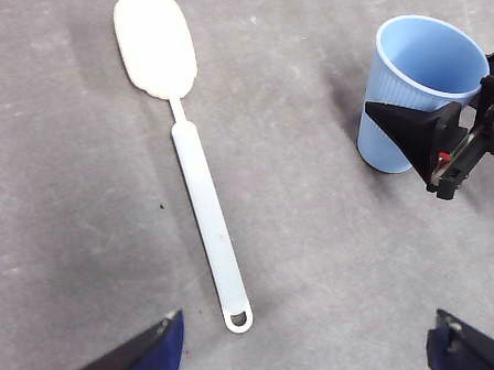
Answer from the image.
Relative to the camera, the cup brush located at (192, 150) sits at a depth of fifteen inches.
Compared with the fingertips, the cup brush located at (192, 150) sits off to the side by four inches left.
